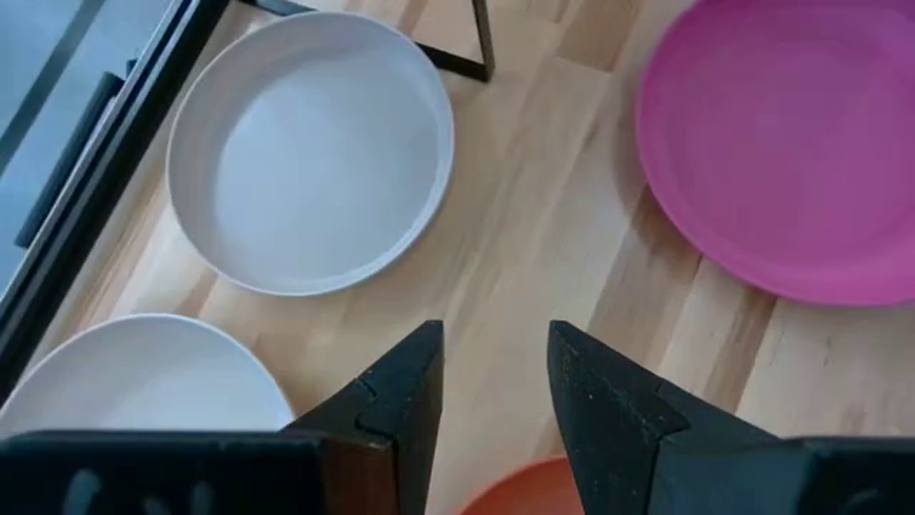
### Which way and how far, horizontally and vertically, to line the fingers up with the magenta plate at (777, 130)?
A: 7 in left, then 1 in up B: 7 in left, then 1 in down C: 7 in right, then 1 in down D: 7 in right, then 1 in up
D

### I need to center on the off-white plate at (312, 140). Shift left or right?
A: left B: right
A

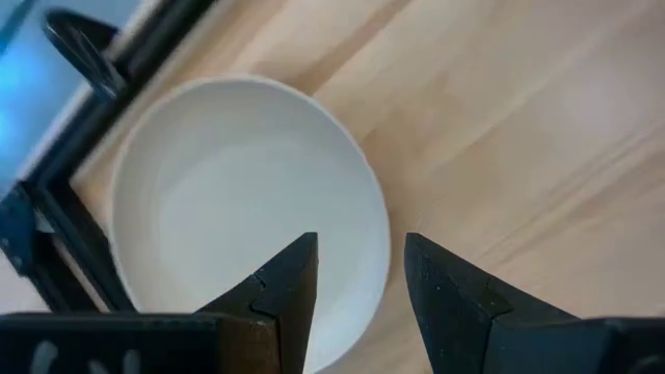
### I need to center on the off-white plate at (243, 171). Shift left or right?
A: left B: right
A

